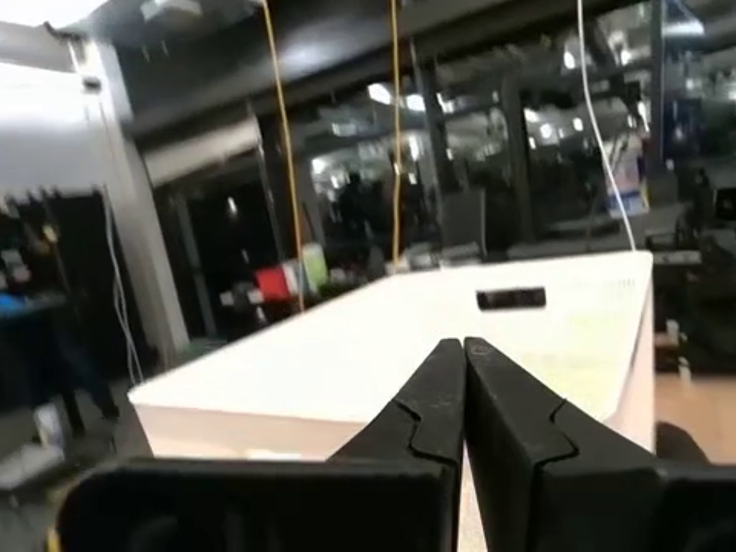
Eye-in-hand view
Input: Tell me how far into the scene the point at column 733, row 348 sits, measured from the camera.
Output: 0.65 metres
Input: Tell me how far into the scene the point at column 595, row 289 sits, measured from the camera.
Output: 0.48 metres
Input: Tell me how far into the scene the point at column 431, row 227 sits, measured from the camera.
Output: 3.52 metres
